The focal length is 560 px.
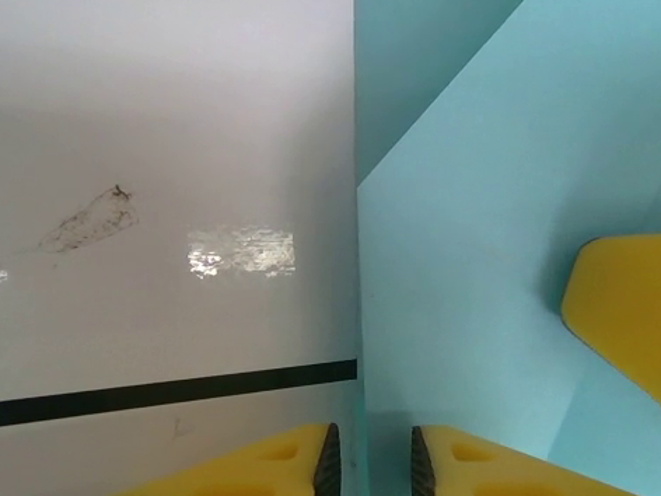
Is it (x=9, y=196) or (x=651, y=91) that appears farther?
(x=651, y=91)

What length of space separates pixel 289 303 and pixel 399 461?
38mm

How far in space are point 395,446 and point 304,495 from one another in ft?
0.14

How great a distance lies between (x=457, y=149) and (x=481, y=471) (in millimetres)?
64

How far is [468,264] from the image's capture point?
10.9cm

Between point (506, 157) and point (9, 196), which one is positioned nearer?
point (9, 196)

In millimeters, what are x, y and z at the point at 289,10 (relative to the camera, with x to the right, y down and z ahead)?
(-8, -44, 104)

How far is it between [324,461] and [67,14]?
0.263ft

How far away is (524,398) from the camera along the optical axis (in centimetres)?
11.2

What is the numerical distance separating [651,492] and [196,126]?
132 mm

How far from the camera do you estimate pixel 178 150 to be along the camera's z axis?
0.320 feet

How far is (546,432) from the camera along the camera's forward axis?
0.12 m

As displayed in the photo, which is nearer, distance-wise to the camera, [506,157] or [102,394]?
[102,394]

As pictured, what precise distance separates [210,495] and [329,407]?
41 millimetres

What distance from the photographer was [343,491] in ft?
0.36

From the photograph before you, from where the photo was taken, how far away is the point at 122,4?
0.308 feet

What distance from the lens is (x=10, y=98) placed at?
0.09m

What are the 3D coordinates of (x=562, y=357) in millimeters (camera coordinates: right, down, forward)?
(49, 23, 115)

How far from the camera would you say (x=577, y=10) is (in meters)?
0.12

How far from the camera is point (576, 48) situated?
0.388 feet

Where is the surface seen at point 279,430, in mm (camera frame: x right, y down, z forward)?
(-10, 35, 105)
